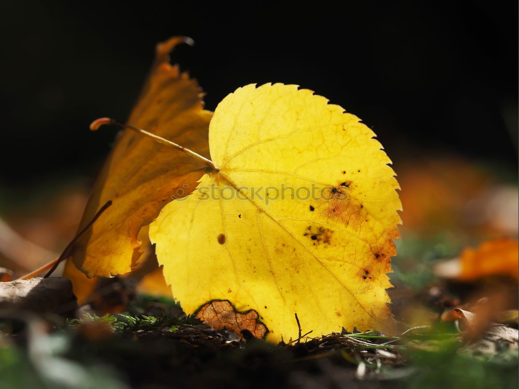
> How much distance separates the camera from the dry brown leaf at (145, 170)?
16.7cm.
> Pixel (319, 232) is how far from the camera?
15.7cm.
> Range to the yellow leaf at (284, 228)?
15.8cm.
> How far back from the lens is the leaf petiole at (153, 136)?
16.1cm.
